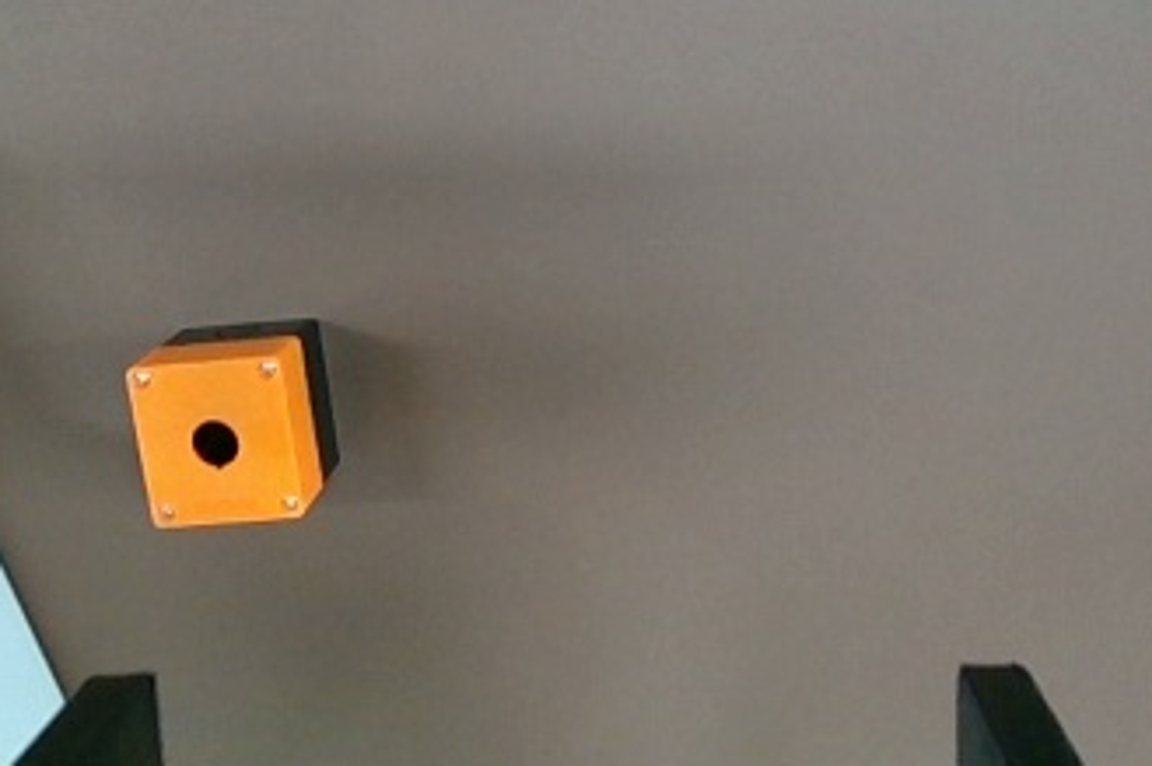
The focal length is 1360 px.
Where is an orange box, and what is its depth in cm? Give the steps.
Pixel: (232, 396)
Edges: (137, 430), (329, 417)
Apparent span = √((329 - 137)² + (430 - 417)²) = 192 px
True span ≈ 8.6 cm
Distance = focal length × true span / apparent span = 1360 × 8.6 / 192 = 60.9 cm
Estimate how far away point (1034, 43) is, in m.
0.621
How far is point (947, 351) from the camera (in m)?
0.651
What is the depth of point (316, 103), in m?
0.643
